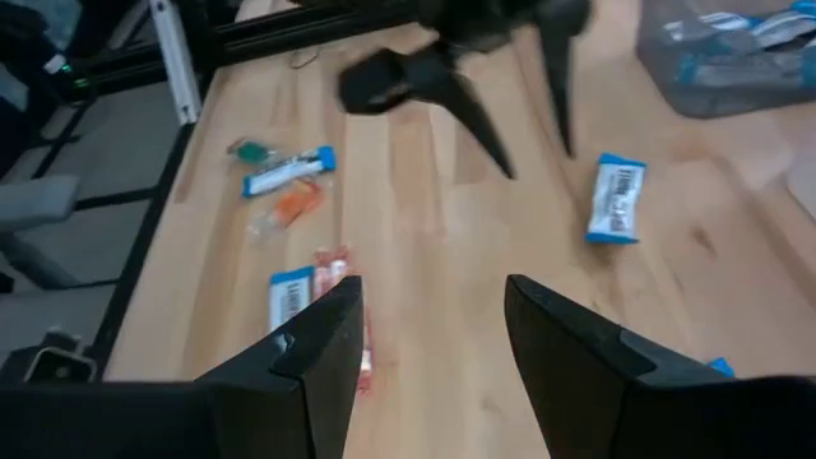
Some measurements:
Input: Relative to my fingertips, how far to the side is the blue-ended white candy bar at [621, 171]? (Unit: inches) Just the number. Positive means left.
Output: -6.0
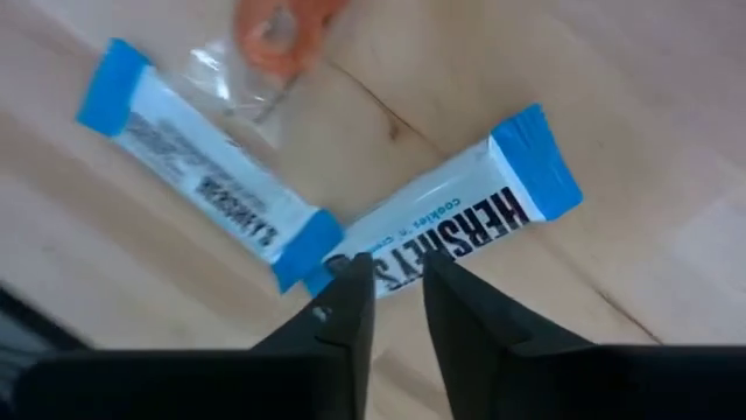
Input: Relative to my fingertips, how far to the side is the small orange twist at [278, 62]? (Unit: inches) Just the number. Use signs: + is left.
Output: +1.5
